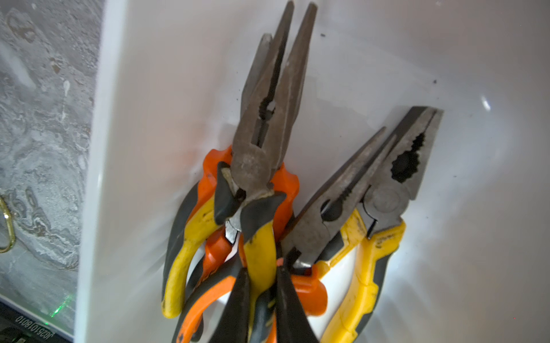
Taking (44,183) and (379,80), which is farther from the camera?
(44,183)

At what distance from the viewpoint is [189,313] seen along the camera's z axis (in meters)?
0.094

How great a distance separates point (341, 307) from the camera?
5.08 inches

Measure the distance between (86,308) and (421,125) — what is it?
0.158m

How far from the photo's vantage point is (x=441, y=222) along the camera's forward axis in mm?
107

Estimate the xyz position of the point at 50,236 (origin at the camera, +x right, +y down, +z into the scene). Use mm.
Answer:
(-192, 56, 172)

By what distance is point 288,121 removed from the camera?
7.8 centimetres

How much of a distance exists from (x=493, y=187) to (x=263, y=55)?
128 millimetres

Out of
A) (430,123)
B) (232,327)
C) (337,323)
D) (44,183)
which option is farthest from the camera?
(44,183)

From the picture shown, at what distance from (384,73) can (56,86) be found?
203 mm

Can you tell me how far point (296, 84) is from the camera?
0.076 metres

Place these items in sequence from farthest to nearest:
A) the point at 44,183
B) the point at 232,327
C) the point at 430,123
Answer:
the point at 44,183 > the point at 430,123 > the point at 232,327

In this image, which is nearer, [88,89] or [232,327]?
[232,327]

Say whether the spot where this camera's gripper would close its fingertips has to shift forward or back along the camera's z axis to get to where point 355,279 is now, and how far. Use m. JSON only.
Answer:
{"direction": "forward", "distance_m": 0.018}

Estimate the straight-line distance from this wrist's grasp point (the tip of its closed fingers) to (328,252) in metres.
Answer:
0.034

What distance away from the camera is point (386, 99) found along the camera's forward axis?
96mm

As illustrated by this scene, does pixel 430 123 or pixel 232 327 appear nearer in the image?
pixel 232 327

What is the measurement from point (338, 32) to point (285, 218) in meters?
0.088

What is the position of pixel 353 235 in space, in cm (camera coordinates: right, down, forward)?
(4.5, 3.1, 9.8)

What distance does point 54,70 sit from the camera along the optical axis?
12.7cm

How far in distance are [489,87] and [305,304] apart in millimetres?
125

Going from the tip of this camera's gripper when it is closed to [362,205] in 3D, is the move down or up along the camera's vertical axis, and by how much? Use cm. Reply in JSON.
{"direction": "up", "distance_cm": 3.4}

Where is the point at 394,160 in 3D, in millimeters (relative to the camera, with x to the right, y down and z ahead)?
(60, -4, 88)

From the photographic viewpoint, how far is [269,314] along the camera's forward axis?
7.7 cm

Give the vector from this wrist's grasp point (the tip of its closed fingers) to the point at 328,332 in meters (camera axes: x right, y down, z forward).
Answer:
(0.043, 0.054, 0.037)

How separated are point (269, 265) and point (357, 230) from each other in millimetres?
49

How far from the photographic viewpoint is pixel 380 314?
0.416 feet
